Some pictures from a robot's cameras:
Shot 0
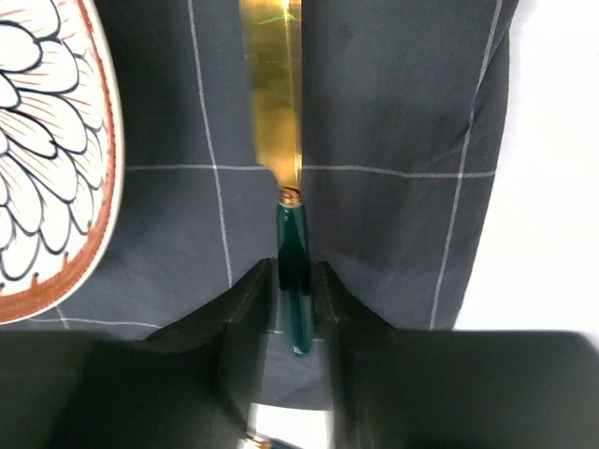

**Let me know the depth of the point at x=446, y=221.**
~145 mm

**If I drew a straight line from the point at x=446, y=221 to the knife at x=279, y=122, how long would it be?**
~76 mm

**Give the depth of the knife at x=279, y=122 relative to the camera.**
~119 mm

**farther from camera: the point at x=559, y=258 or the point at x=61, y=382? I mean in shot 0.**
The point at x=559, y=258

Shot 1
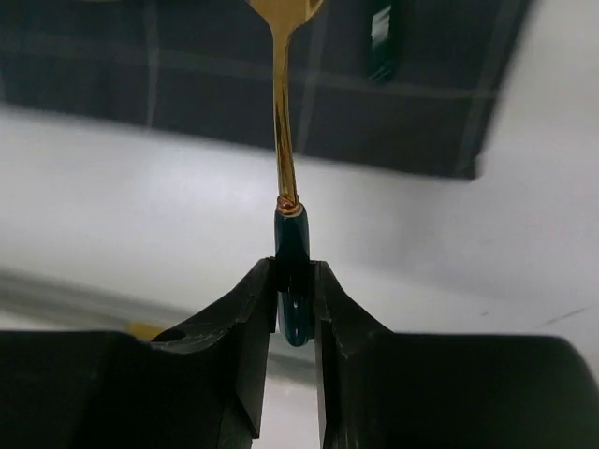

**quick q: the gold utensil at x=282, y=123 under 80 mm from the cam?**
Nope

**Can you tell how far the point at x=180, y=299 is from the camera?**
~305 mm

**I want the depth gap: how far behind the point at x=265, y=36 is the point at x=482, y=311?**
~64 mm

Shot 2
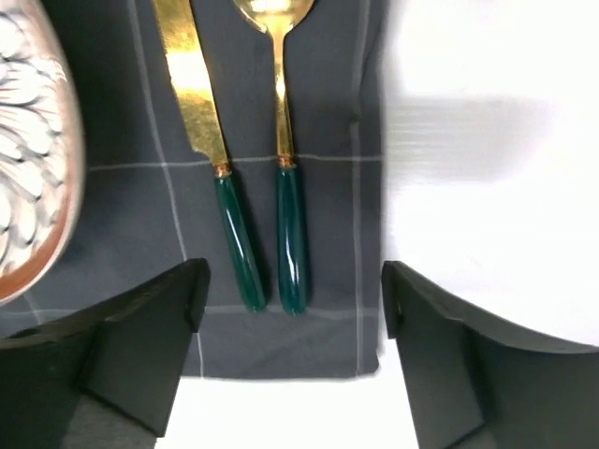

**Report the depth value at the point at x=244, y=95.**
~159 mm

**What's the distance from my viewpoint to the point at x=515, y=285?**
~204 mm

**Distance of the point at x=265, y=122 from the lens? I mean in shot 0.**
~120 mm

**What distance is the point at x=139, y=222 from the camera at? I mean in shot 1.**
~277 mm

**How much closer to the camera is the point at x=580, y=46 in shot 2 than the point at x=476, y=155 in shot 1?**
67 mm

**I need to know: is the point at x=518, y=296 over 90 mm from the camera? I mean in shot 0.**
Yep

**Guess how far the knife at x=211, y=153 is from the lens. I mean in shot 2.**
~171 mm

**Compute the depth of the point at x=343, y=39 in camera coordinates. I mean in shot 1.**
~204 mm

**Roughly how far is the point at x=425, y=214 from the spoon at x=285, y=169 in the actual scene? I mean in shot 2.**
~74 mm

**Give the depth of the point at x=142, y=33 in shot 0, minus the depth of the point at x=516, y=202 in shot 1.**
-108 mm

